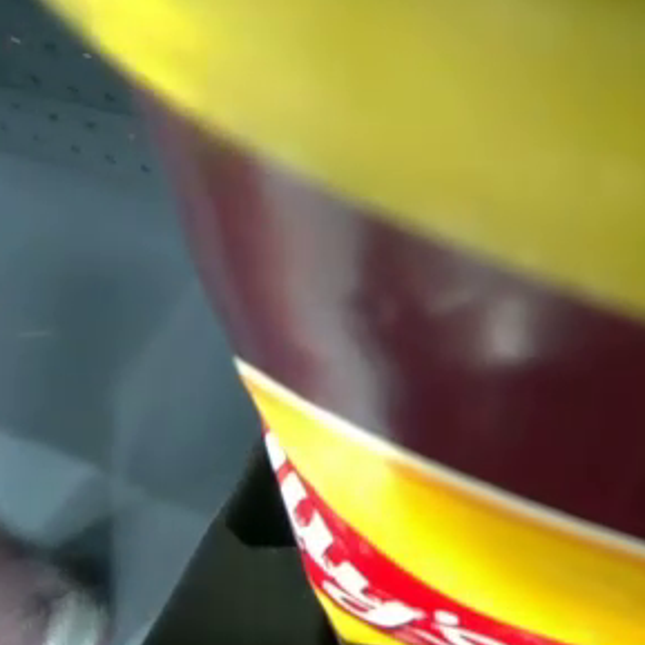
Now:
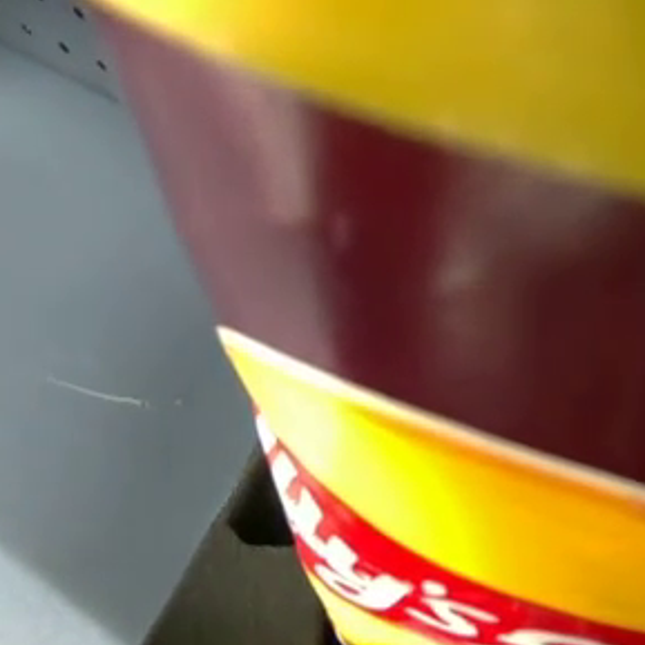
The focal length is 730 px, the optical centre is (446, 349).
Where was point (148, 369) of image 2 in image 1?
[54, 310]
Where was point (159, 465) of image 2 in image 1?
[74, 360]
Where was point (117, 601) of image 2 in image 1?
[66, 434]
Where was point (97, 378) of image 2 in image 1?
[22, 321]
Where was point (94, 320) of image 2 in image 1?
[11, 288]
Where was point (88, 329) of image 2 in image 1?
[8, 294]
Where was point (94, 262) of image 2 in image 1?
[1, 252]
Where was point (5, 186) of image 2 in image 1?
out of view
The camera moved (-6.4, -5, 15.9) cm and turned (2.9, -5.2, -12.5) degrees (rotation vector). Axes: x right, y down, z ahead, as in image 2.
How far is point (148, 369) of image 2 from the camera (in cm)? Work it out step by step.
Same point in image 1: (54, 310)
Lens distortion: small
Corrected for the turn = (54, 310) rotated by (-2.9, 5.2, 12.5) degrees = (149, 275)
Disparity in y = 275 - 369 = -94 px
Pixels from centre = 275 - 349 = -74 px
Depth = (focal length · move down - pixels from centre · move ahead) / disparity = (730 · (-5) - (-74) · 15.9) / (-94) = (-3650 - (-1176.6)) / (-94) = -2473.4 / (-94) = 26.3 cm
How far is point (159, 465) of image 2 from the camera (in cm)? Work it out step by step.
Same point in image 1: (74, 360)
Lens distortion: small
Corrected for the turn = (74, 360) rotated by (-2.9, 5.2, 12.5) degrees = (156, 325)
Disparity in y = 325 - 465 = -140 px
Pixels from centre = 325 - 349 = -24 px
Depth = (focal length · move down - pixels from centre · move ahead) / disparity = (730 · (-5) - (-24) · 15.9) / (-140) = (-3650 - (-381.6)) / (-140) = -3268.4 / (-140) = 23.3 cm
